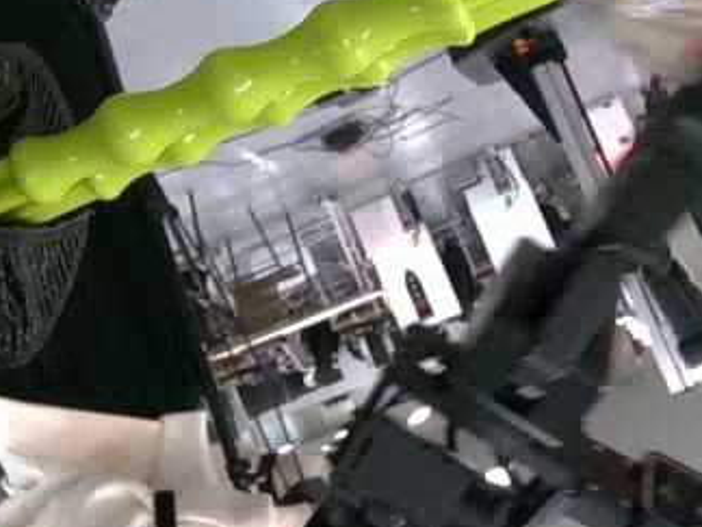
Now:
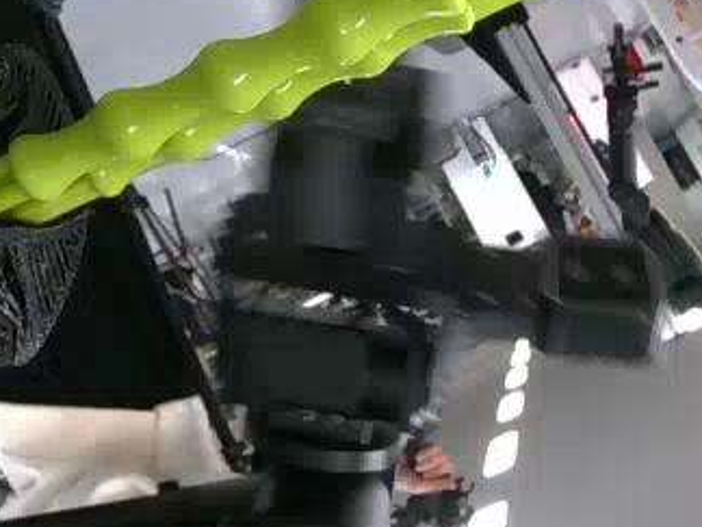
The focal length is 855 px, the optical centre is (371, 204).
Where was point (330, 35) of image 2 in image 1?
moved
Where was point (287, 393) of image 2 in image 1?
moved
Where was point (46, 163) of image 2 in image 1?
moved
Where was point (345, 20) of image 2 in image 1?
moved
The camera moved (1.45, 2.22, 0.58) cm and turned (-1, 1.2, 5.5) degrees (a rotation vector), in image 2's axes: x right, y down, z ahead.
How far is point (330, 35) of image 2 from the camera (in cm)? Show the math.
In image 1: it moved, so can't triangulate
Estimated depth ≈ 16.9 cm
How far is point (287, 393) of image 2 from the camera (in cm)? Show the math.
In image 1: it moved, so can't triangulate
Estimated depth ≈ 33.6 cm
